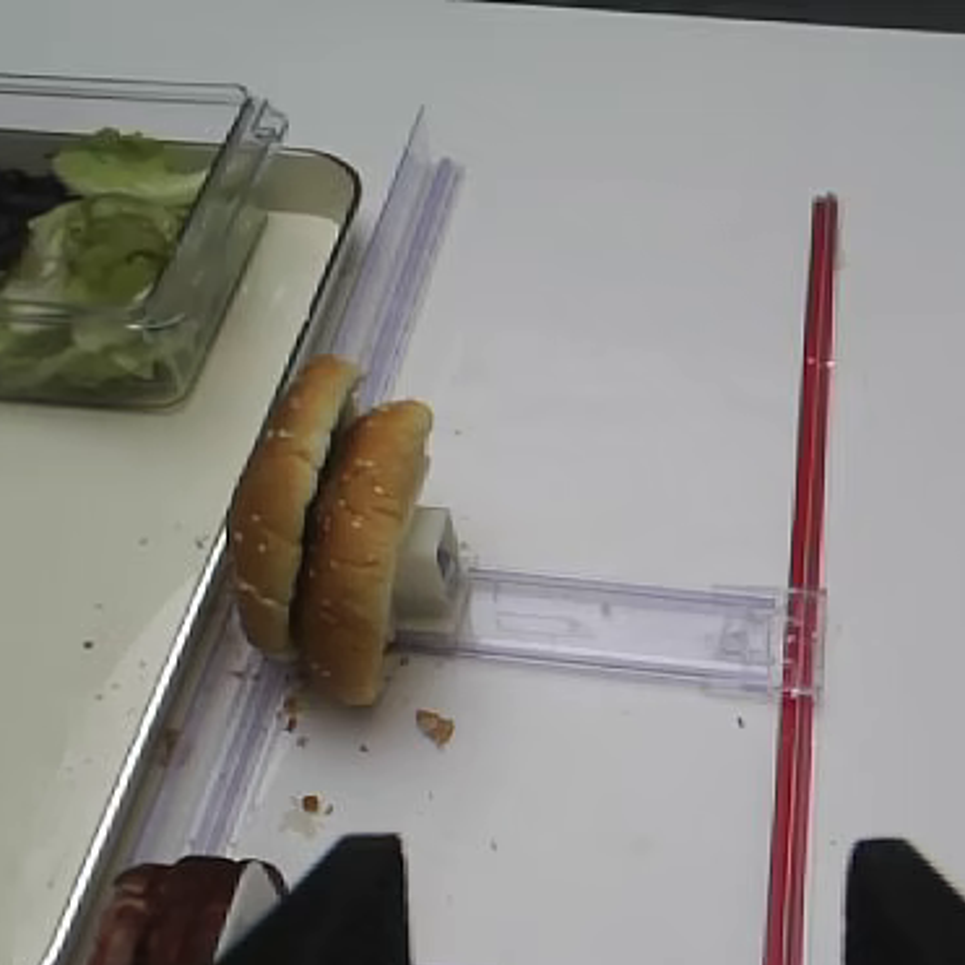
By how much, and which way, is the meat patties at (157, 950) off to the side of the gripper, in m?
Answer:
Left 0.103 meters
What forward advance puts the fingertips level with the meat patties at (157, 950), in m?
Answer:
0.129 meters
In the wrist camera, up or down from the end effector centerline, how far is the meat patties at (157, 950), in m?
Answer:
Down 0.111 meters
